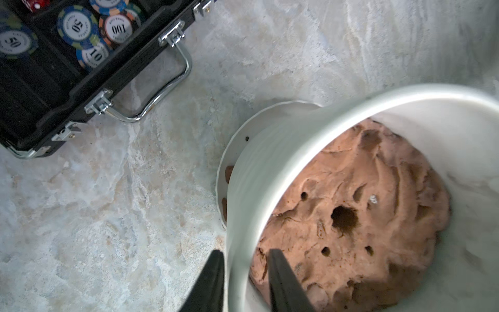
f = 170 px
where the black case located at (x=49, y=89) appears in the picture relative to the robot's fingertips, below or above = above
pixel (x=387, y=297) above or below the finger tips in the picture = below
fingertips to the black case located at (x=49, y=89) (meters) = 0.263
